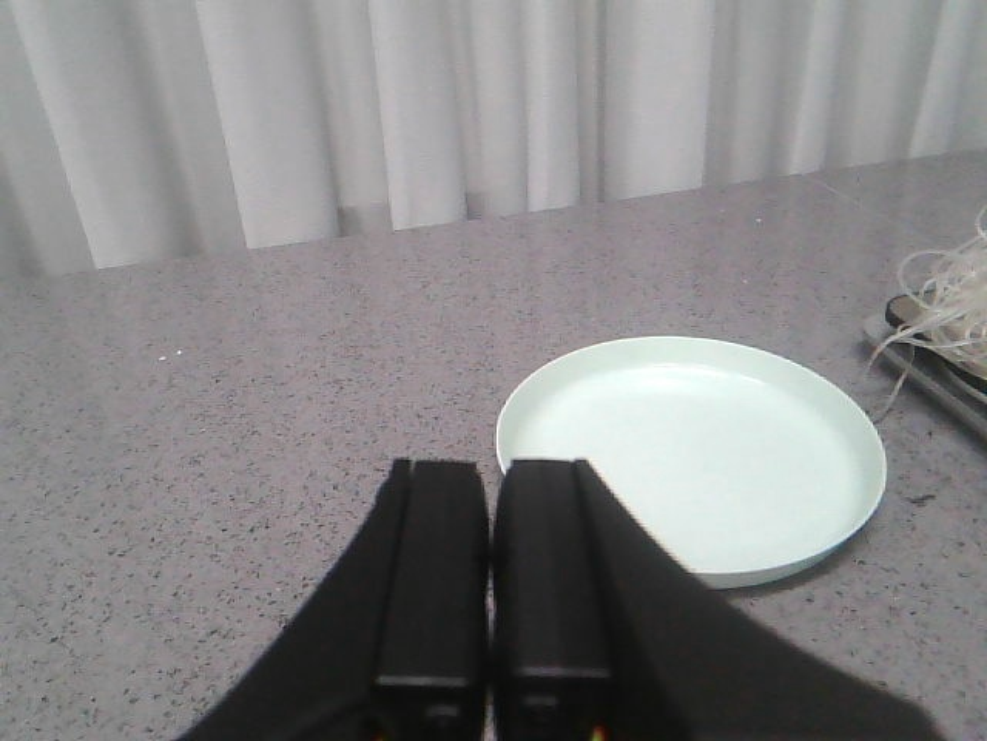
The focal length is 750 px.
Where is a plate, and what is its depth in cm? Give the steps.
Position in the image: (737, 456)
Edge pixels: (553, 361), (854, 531)
Apparent size = sqrt((854 - 553)^2 + (531 - 361)^2) = 346 px
Real size: about 17.9 cm
Distance from the camera = focal length * real size / apparent size = 750 * 17.9 / 346 = 38.8 cm
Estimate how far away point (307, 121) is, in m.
0.655
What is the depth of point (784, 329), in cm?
49.1
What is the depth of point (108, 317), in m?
0.582
